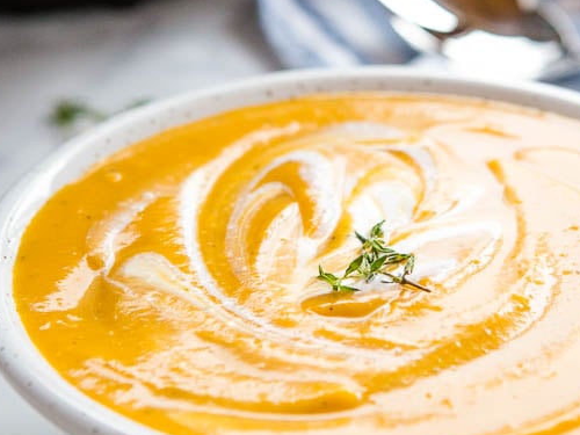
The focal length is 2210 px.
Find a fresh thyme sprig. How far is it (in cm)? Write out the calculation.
Position in the image: (374, 263)
Opposite edges: (319, 273), (414, 258)
Apparent size = √((414 − 319)² + (273 − 258)²) = 96 px
True size ≈ 2.0 cm
Distance from the camera = focal length × true size ÷ apparent size = 2210 × 2.0 ÷ 96 = 46.0 cm
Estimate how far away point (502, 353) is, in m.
0.443
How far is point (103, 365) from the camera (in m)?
0.440
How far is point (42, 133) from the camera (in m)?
0.643
